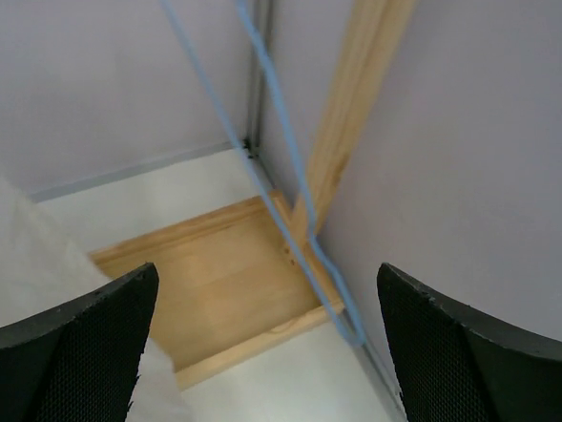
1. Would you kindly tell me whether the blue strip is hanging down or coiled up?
The blue strip is hanging down in a long loop.
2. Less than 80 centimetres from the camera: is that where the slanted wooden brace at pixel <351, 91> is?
Yes
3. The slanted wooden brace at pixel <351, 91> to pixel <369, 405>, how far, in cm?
44.9
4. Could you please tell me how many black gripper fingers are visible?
There are two black gripper fingers visible.
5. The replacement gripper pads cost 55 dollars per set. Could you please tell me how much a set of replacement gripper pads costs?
55 dollars
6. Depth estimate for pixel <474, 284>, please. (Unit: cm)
38.2
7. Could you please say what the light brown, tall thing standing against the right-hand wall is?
It is a wooden post.
